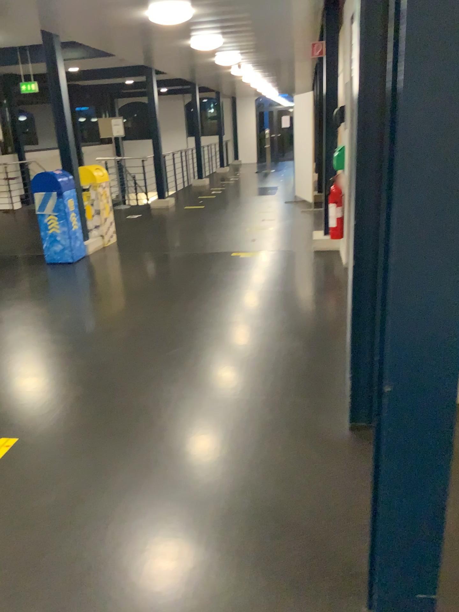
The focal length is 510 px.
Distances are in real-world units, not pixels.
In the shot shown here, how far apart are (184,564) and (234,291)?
3.01 metres

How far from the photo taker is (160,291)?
4.71 m

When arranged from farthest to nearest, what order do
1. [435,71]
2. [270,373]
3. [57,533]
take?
[270,373]
[57,533]
[435,71]

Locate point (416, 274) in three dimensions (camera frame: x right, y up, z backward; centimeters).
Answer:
(40, 5, -109)

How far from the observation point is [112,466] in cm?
231

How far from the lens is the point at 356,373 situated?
2.39 metres

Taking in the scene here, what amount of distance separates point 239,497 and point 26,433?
120 cm

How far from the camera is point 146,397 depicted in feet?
9.52

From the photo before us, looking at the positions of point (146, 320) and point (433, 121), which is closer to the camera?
point (433, 121)

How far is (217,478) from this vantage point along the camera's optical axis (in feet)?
7.19

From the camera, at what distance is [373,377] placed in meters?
2.34

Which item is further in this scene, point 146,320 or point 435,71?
point 146,320

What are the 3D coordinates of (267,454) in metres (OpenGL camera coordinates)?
(0.18, -0.71, -2.34)

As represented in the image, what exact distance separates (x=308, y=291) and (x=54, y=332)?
216cm

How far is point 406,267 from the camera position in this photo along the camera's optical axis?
110 cm

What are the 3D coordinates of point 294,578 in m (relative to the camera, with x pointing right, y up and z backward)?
(0.22, -0.93, -1.69)

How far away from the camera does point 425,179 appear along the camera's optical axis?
1.02m

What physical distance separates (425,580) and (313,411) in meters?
1.31

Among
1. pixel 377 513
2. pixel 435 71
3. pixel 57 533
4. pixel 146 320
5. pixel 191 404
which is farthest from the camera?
pixel 146 320

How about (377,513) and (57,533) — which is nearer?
(377,513)

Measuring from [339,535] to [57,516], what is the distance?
1.10 m

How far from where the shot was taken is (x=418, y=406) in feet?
3.90

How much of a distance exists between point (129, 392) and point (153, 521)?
1082 mm
